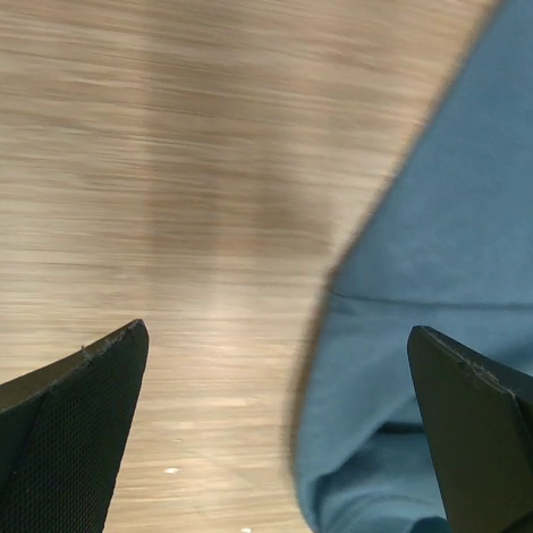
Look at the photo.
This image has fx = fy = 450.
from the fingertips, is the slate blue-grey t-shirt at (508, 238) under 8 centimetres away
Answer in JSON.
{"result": false}
